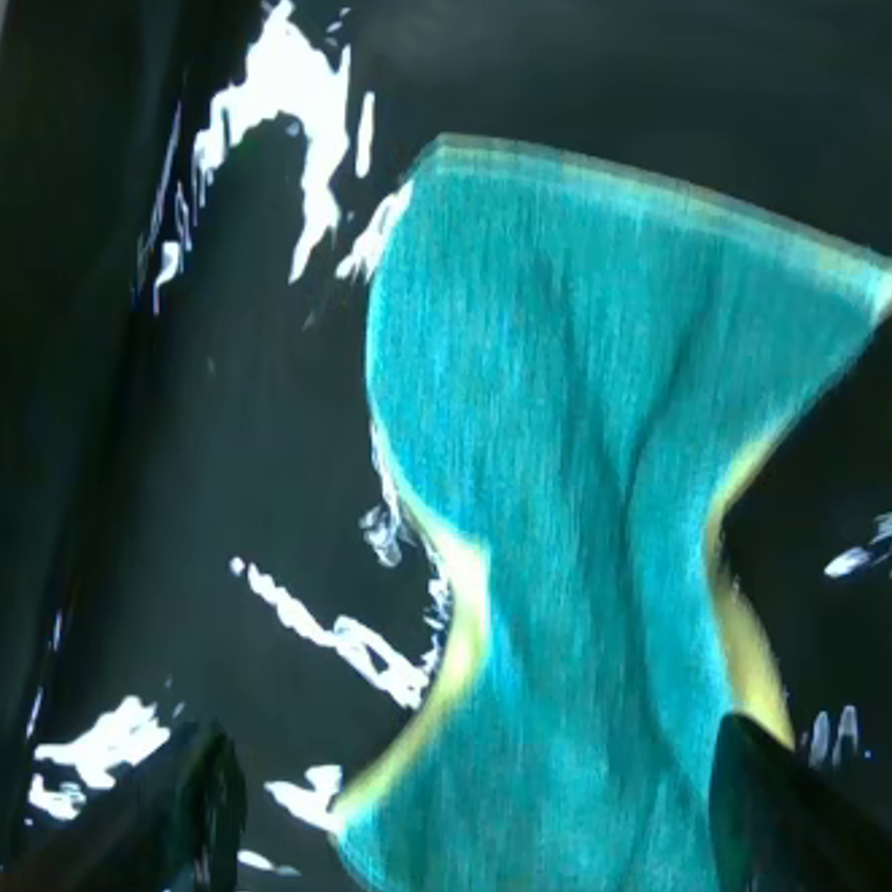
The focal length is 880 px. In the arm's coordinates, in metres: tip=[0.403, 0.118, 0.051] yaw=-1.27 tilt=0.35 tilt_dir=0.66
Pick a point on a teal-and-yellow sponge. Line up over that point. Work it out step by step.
Teal-and-yellow sponge: at (596, 510)
Going straight down, the gripper lands at: (487, 693)
Offset right in the image: about 0.014 m
Offset up in the image: about 0.025 m
Image right, in the arm's axes = (cos(yaw), sin(yaw)) = (cos(-1.27), sin(-1.27)) = (0.296, -0.955)
Image up, in the arm's axes = (-sin(yaw), cos(yaw)) = (0.955, 0.296)
Move = offset right * image right + offset up * image up = 0.014 * (0.296, -0.955) + 0.025 * (0.955, 0.296) = (0.028, -0.006) m
Goal = tip + move = (0.403, 0.118) + (0.028, -0.006) = (0.431, 0.112) m
Distance to move = sqrt(0.028^2 + (-0.006)^2) = 0.029 m
Already lined up (within 0.02 m)? 0.029 >= 0.02, so no
